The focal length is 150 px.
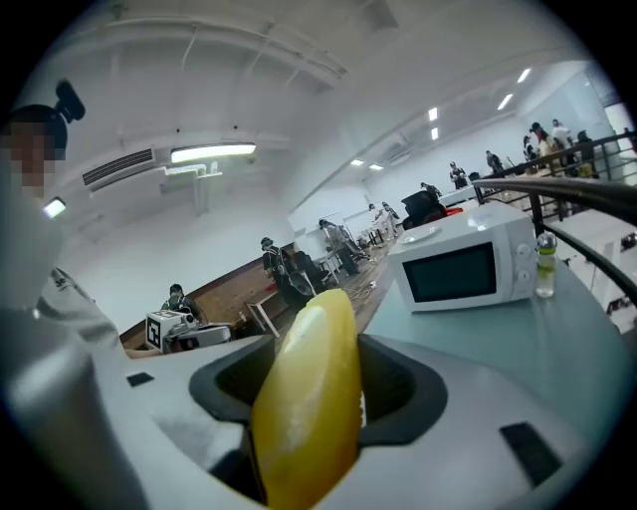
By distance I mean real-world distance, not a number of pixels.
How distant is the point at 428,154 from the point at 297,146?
5.195 meters

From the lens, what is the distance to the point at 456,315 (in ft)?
1.186

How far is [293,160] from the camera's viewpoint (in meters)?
2.823

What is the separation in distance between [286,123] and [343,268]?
3864 mm

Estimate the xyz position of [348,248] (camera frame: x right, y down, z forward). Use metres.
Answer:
(0.699, -0.261, 3.573)

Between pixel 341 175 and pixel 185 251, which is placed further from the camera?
pixel 341 175

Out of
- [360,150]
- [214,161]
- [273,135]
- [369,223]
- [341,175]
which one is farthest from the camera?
[369,223]

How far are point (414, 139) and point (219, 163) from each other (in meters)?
6.460

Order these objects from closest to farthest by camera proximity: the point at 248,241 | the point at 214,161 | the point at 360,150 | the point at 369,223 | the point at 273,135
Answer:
1. the point at 214,161
2. the point at 360,150
3. the point at 273,135
4. the point at 248,241
5. the point at 369,223

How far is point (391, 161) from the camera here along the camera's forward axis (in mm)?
5275

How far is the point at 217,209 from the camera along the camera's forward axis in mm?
2660

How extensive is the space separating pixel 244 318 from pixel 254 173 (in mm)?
3058

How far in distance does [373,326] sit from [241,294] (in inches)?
112.80

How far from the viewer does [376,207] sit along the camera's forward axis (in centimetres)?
511.7

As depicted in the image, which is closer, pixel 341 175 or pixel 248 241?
pixel 248 241

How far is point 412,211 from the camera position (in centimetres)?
101.2

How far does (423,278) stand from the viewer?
416mm

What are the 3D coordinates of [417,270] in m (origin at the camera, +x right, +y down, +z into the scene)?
(0.303, 0.034, 0.420)

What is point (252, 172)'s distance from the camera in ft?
9.450

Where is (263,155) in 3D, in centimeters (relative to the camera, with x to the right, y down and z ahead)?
(-116.9, -214.2, 264.9)

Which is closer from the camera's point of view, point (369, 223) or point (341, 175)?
point (341, 175)

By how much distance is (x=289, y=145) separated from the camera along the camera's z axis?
8.597 feet

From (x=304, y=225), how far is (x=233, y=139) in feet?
8.249
